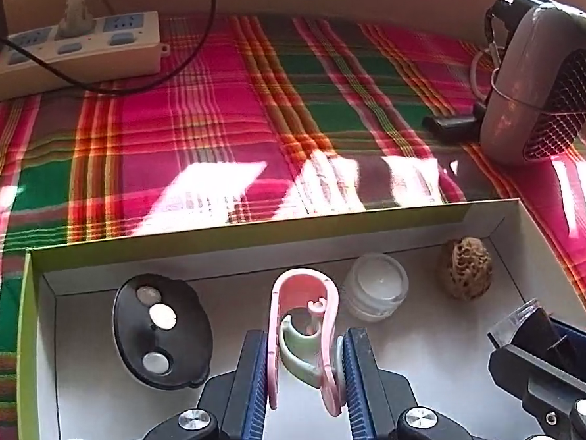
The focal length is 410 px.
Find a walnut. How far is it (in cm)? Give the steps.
Location: (465, 258)
Edge pixels: (465, 236), (465, 300)
Span in the image = 300 - 236 = 64 px
Physical span ≈ 3.0 cm
Depth = focal length · physical span / span in the image = 410 · 3.0 / 64 = 19.2 cm
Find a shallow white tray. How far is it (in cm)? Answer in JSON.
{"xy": [437, 232], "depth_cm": 20.3}
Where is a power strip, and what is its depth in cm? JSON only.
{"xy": [90, 60], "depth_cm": 24.1}
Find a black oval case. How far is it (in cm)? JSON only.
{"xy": [163, 340], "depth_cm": 13.7}
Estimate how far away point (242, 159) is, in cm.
23.2
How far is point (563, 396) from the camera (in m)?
0.112
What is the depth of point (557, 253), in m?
0.238
